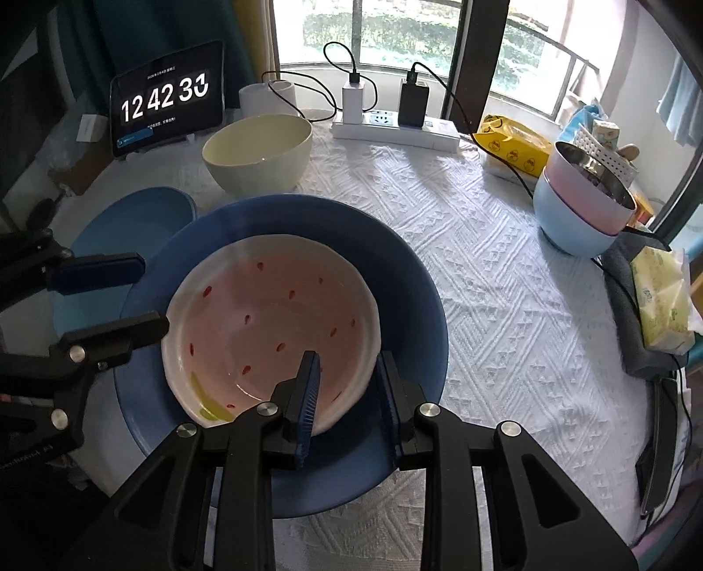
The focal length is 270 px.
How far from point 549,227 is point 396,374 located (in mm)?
256

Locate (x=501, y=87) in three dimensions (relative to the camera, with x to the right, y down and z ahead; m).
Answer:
(1.101, -1.434, 1.309)

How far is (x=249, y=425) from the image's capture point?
0.068 m

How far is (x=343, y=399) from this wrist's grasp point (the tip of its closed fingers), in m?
0.022

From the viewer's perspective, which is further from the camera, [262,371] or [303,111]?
[303,111]

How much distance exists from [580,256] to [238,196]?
383 mm

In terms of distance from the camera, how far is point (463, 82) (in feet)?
1.168

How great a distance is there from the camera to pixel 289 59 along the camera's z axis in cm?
138.8

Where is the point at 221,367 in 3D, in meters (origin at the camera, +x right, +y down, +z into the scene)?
(-0.074, 0.047, 0.142)

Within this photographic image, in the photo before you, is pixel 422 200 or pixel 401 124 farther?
pixel 401 124

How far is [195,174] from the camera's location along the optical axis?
30.3 cm

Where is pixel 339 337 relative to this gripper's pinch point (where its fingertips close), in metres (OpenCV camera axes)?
(-0.006, -0.009, 0.016)

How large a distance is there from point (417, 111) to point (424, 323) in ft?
1.064

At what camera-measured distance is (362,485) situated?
0.266 feet

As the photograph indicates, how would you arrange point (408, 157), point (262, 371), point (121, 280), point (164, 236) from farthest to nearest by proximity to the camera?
1. point (408, 157)
2. point (164, 236)
3. point (262, 371)
4. point (121, 280)

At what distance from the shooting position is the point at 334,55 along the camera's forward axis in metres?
1.356

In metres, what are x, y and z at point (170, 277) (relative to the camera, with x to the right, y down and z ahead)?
(-0.106, -0.006, 0.137)

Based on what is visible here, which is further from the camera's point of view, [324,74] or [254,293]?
[324,74]

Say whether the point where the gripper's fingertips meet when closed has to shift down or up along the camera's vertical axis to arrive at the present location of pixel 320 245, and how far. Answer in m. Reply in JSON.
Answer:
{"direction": "up", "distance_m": 0.060}

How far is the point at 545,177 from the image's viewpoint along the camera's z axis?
0.703ft

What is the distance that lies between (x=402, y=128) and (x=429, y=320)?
1.045 ft

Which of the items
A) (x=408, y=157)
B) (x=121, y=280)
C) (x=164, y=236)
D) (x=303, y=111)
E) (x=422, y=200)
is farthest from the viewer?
(x=303, y=111)

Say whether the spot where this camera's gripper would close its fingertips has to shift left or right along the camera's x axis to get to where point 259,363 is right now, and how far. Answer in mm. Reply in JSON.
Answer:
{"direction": "left", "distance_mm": 54}

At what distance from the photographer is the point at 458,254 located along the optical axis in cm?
23.9

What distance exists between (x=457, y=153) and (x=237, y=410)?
40.7 centimetres

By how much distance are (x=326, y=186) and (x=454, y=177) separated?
16.4cm

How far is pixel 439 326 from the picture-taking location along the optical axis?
0.392 feet
